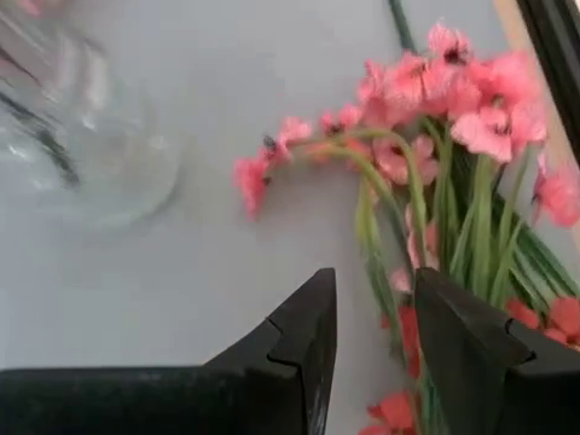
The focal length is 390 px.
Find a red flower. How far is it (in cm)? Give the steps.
Pixel: (566, 314)
Opposite edges: (566, 297), (566, 335)
Size in pixels = 335 − 297 = 38 px
Physical size ≈ 1.7 cm
Depth = focal length × physical size / size in pixels = 390 × 1.7 / 38 = 17.4 cm
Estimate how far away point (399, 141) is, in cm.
18.7
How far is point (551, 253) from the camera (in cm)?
18.3
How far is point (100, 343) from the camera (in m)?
0.184
